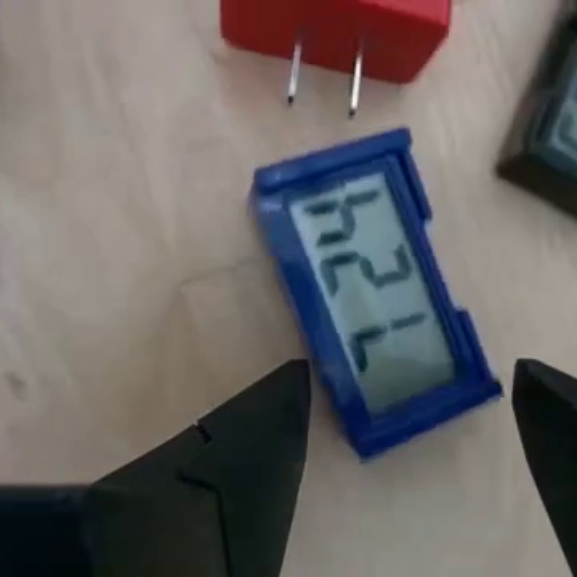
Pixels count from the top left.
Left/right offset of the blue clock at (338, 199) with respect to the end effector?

15 millimeters left.

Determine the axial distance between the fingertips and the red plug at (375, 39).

25 millimeters.

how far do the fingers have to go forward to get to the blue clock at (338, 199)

15 millimeters.

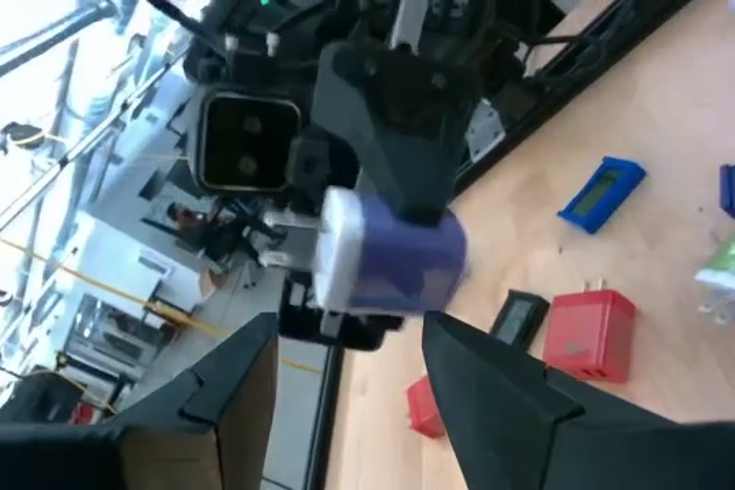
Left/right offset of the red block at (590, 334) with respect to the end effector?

176 millimeters right.

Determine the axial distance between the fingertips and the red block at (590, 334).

156 millimeters.

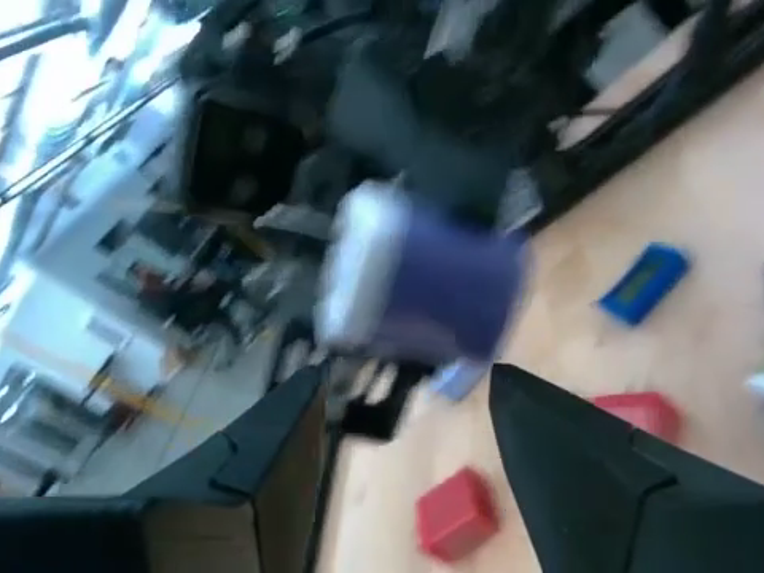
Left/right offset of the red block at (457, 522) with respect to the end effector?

59 millimeters right.

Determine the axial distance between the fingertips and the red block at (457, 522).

187 millimeters.

